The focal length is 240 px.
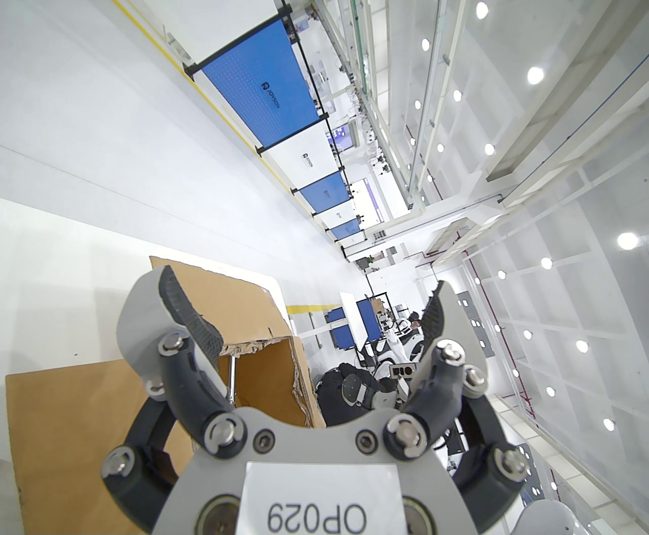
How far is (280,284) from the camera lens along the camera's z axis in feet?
8.870

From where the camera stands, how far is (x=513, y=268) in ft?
19.217

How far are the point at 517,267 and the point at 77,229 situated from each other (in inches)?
296.29

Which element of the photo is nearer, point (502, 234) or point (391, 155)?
point (502, 234)

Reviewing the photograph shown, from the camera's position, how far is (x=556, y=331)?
5039mm

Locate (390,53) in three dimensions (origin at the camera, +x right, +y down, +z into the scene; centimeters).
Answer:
(197.4, -580.9, 609.4)

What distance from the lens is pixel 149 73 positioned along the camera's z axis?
1706 millimetres

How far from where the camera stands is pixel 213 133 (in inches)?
95.11

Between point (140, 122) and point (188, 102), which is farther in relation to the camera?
point (188, 102)

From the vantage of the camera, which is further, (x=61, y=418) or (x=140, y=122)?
(x=140, y=122)

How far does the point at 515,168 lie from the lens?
4.523m

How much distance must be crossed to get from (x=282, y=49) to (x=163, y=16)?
1078 mm

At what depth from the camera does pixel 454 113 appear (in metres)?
5.196

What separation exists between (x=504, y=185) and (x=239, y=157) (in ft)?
16.893

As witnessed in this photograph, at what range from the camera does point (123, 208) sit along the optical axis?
1176 millimetres

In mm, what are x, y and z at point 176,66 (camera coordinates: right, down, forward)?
(-1303, -1946, 2141)

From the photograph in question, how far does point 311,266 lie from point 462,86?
4.712 meters
